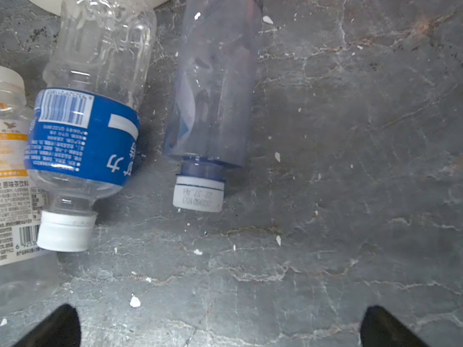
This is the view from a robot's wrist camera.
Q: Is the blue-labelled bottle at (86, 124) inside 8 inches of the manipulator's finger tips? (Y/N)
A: Y
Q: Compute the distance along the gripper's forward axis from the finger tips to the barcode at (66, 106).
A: 3.9 inches
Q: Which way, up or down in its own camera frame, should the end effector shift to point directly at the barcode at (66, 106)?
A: up
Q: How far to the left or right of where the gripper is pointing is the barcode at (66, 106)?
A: 3.4 inches to the left
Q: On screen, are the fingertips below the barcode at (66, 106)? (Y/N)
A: Y
